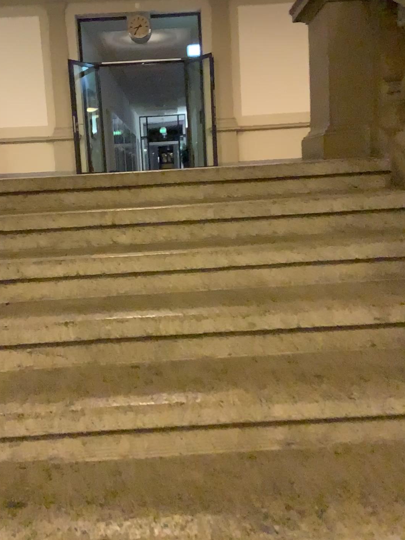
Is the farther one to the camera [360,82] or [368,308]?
[360,82]

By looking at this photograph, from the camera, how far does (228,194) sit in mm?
2759

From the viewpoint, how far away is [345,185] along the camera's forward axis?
277 cm

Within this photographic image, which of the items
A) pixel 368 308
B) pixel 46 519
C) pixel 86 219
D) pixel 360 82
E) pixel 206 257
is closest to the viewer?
pixel 46 519

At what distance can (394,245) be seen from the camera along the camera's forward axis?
2341mm

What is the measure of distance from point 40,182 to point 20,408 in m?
1.51

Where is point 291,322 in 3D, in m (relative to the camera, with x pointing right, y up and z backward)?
(0.28, -0.17, -1.94)

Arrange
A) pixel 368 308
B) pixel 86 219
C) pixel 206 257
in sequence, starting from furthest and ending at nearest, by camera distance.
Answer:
pixel 86 219 → pixel 206 257 → pixel 368 308

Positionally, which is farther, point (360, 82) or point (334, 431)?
point (360, 82)

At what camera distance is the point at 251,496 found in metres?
1.44

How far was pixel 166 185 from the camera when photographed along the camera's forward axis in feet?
9.23

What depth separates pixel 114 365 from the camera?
1880 millimetres

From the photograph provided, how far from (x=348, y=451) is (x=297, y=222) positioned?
1.13 m

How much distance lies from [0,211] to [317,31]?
1878 millimetres

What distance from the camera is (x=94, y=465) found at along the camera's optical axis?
1.60 meters

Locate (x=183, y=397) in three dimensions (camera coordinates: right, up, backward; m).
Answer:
(-0.05, -0.34, -1.66)

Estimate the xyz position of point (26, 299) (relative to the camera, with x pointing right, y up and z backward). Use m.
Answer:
(-0.62, -0.10, -2.11)

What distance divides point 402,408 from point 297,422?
10.8 inches

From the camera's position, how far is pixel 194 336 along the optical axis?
6.31ft

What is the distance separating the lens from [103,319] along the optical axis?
6.44 feet

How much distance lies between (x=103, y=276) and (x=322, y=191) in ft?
3.66

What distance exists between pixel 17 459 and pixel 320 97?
2.50m

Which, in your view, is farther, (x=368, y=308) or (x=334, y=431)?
(x=368, y=308)
